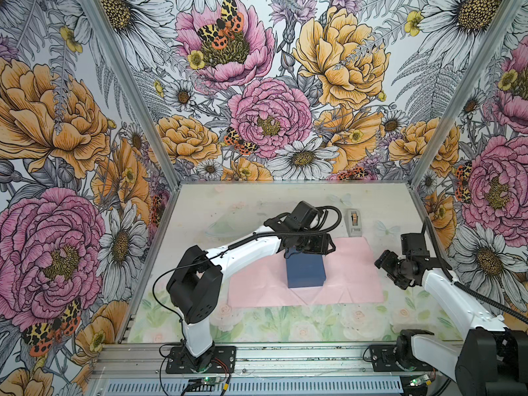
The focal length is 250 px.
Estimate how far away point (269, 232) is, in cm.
60.8
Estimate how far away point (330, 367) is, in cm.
74.1
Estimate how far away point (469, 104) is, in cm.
92.6
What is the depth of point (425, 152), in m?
1.151
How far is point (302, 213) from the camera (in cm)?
67.4
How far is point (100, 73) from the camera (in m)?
0.779
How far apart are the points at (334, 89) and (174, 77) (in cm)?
58.7
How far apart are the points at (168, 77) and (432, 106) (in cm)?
101.3
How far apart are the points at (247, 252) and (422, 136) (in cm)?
97.4
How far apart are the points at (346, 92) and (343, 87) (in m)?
0.023
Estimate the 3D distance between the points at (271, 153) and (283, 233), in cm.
62.8
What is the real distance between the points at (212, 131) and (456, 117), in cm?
98.7
